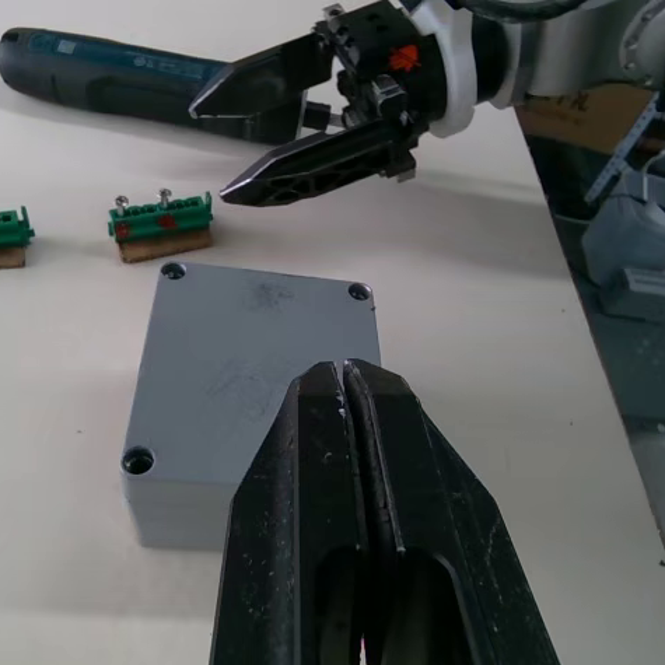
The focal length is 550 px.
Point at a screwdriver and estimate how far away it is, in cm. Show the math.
Position in the image: (73, 70)
Opposite edges: (157, 120), (170, 53)
Apparent size = √((170 − 157)² + (120 − 53)²) = 68 px
Actual size ≈ 3.6 cm
Depth = focal length × actual size ÷ apparent size = 550 × 3.6 ÷ 68 = 29.1 cm
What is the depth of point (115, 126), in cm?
31.3
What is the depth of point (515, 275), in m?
0.278
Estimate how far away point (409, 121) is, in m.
0.232
